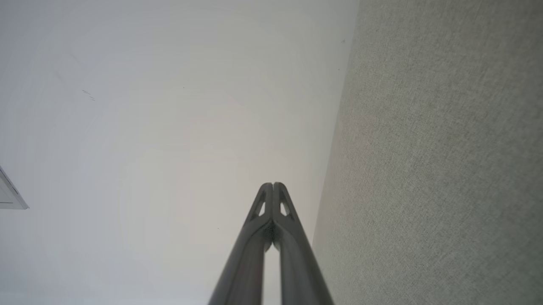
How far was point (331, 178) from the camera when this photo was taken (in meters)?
0.395

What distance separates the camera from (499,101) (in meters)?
0.111

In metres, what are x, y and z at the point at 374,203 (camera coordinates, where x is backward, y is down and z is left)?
(-0.233, 0.058, -0.115)

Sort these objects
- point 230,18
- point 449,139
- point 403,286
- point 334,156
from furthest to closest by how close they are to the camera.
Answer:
1. point 230,18
2. point 334,156
3. point 403,286
4. point 449,139

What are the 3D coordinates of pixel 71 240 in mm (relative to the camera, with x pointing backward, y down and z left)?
(-833, 366, 824)

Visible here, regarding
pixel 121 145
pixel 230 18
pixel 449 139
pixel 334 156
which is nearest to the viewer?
pixel 449 139

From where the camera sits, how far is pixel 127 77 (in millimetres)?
551

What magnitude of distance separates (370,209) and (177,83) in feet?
1.804

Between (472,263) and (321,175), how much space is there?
60.6cm

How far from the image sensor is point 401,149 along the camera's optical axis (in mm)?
192

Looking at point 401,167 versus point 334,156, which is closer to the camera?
point 401,167

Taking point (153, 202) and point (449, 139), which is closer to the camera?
point (449, 139)

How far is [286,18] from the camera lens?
49.8 centimetres

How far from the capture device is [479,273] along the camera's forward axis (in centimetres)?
12.2

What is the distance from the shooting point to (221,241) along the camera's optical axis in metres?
0.847

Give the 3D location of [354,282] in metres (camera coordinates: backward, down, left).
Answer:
(-0.285, 0.180, -0.114)

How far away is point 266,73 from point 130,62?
0.354 meters

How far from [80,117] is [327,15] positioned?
2.397 ft

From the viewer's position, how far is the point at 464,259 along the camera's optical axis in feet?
0.434

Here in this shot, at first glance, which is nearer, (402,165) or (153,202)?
(402,165)

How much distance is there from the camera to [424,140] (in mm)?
165

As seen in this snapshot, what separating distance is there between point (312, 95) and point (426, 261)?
0.497 metres

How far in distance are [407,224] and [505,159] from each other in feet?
0.313
